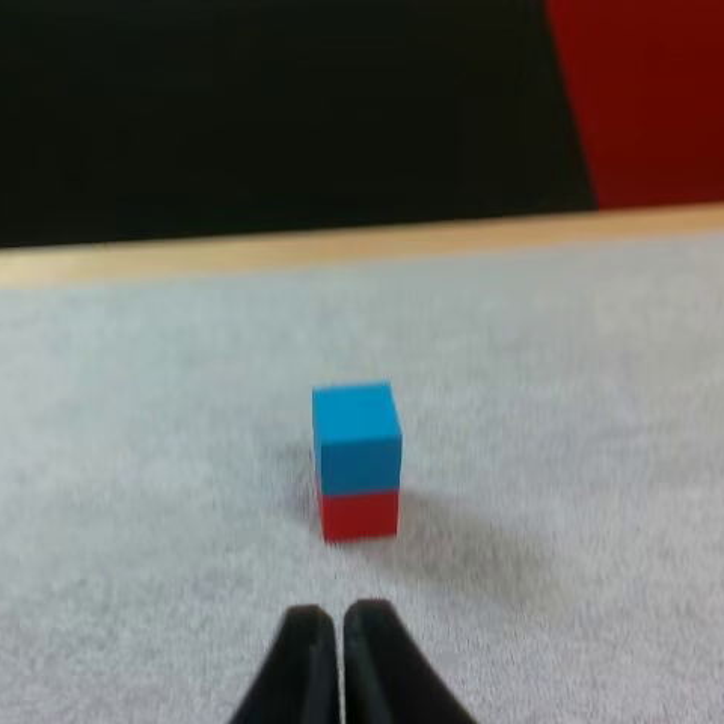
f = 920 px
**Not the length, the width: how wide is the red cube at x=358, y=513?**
Approx. 3.8 cm

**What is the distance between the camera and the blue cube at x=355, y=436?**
Approx. 42.2 cm

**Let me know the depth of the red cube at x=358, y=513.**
Approx. 45.7 cm

